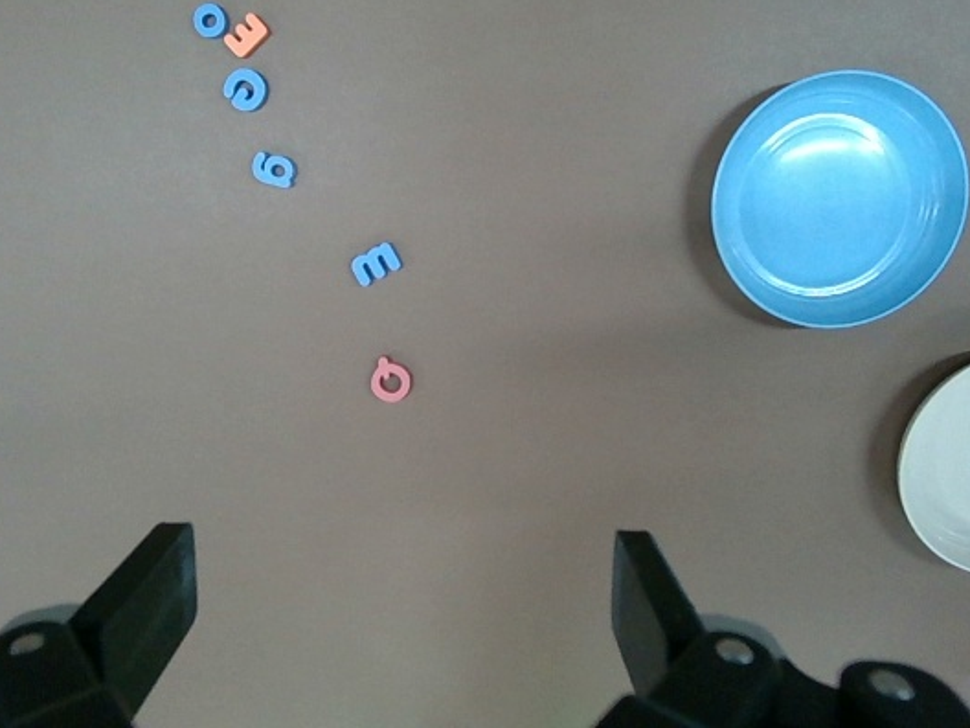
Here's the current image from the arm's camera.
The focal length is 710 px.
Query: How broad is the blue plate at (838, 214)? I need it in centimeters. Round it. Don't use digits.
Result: Nineteen centimetres
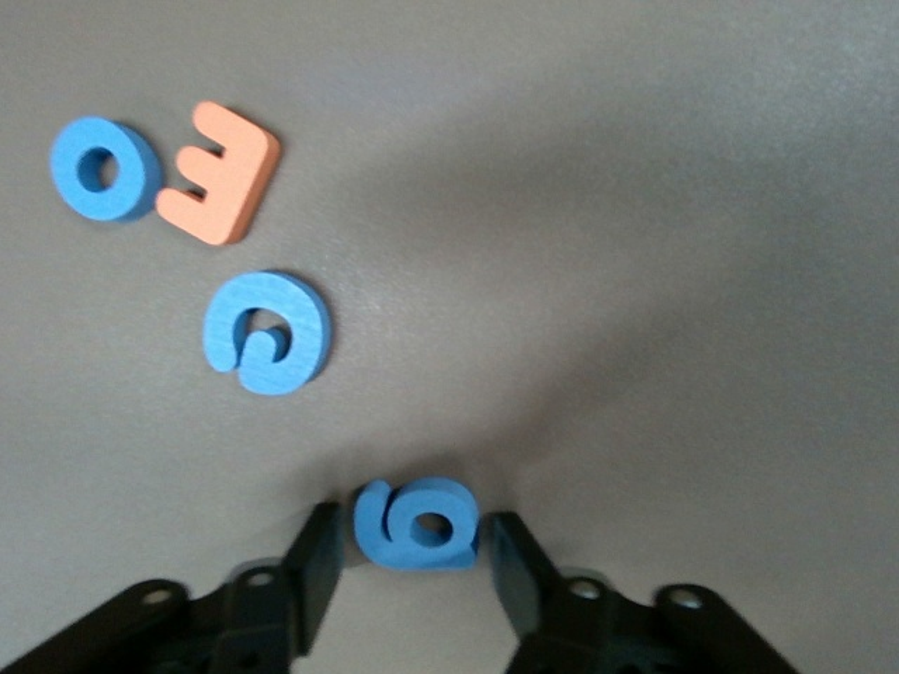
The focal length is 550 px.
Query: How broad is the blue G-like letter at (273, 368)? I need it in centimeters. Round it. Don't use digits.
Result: Three centimetres
